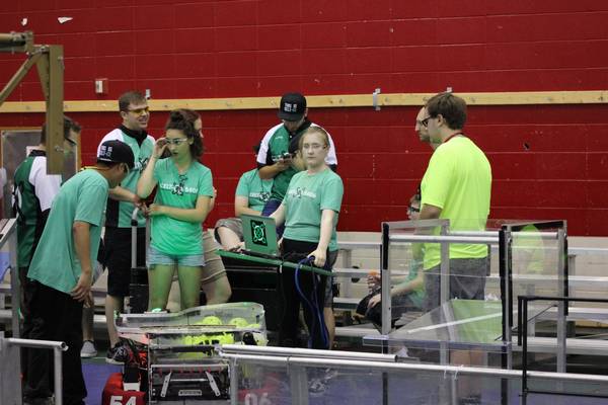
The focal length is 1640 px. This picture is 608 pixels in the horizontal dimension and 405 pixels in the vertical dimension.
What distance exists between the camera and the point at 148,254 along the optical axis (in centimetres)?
1181

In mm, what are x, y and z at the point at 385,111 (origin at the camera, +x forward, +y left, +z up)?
(14647, -727, 808)

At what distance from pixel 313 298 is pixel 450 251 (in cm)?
237

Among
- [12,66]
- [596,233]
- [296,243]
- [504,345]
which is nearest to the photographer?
[504,345]

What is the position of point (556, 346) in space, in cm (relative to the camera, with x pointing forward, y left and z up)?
(882, -136, -78)

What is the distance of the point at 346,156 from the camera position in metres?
14.9

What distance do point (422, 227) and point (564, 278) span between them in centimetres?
87

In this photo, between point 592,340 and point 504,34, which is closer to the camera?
point 592,340

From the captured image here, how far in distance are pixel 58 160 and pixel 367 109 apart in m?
8.06

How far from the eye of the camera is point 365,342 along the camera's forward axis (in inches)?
313

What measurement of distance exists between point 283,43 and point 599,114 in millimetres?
3125

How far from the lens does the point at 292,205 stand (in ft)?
36.6

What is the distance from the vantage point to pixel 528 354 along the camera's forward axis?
779cm

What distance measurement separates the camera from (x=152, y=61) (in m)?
15.9

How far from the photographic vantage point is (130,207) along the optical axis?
1281cm

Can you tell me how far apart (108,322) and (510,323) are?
5688 mm

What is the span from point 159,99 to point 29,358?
597 cm

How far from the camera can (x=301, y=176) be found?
11259mm

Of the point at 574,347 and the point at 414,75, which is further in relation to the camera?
the point at 414,75

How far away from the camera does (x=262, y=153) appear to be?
13296 millimetres

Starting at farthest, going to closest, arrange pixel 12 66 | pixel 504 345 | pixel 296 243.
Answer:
pixel 12 66
pixel 296 243
pixel 504 345

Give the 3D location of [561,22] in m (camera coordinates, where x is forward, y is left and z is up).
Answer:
(13.72, -2.15, 1.50)

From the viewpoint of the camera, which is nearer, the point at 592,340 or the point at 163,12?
the point at 592,340
